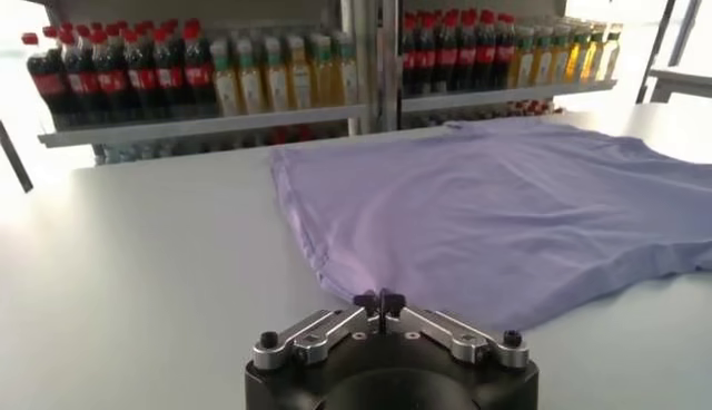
distance camera the spot at pixel (468, 282)
(Unit: centimetres) Answer in JSON.

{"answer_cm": 30.7}

Relative to the camera, is the spot at pixel (445, 153) farther off than the shirt at (501, 212)? Answer in JSON.

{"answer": true}

How much distance separates the camera from the spot at pixel (559, 196), in centimetres? Answer in JSON.

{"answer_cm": 43.6}

